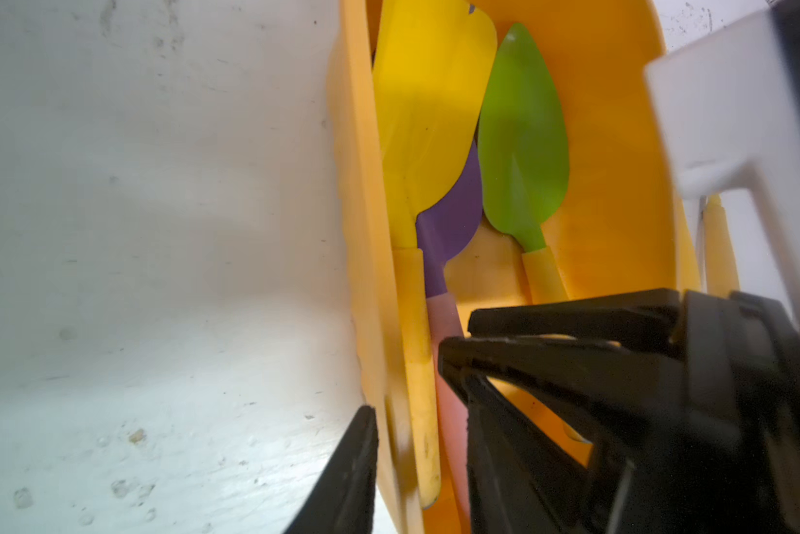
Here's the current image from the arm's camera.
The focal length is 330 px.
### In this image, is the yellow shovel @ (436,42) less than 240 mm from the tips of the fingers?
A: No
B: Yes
B

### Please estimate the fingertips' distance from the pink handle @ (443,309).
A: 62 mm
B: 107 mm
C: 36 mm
A

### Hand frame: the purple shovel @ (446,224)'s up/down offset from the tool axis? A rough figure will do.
19 mm up.

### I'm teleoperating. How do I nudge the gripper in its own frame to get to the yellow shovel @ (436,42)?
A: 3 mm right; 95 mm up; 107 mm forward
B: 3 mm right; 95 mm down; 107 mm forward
A

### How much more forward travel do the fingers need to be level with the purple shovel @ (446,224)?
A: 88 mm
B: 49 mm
A

